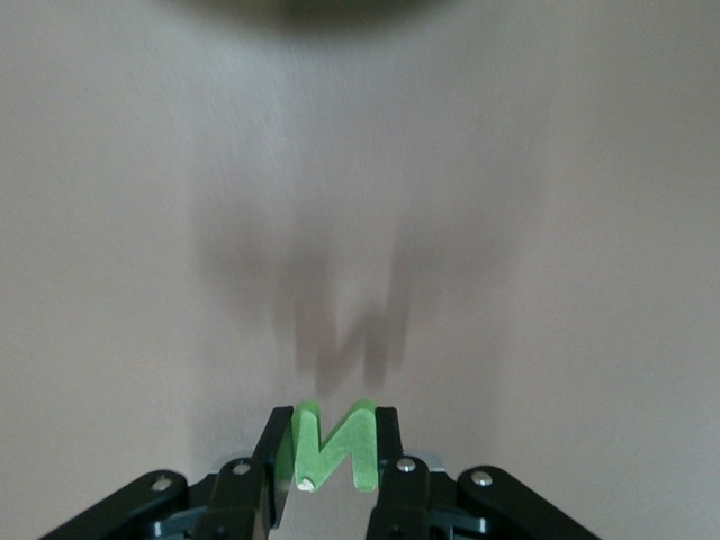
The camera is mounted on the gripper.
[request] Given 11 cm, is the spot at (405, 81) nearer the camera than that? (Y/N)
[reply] N
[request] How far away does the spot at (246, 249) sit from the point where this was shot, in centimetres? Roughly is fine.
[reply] Around 18 cm
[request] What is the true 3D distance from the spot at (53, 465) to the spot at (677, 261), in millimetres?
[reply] Around 290 mm
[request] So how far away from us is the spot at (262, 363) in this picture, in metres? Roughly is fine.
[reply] Around 0.19 m
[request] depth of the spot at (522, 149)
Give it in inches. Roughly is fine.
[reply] Around 7 in
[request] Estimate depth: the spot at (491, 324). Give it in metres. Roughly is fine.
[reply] Around 0.19 m
